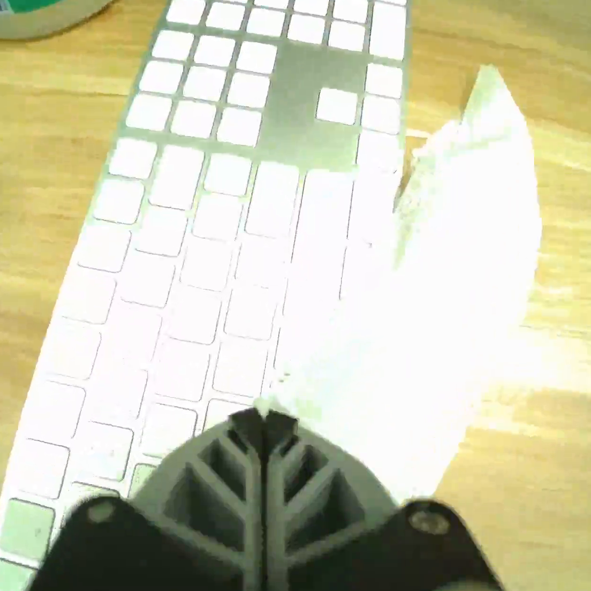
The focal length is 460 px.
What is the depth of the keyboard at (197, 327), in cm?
16.2
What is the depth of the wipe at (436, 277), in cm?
16.5
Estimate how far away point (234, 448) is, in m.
0.10
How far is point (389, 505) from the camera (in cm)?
8.3
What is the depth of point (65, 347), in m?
0.15
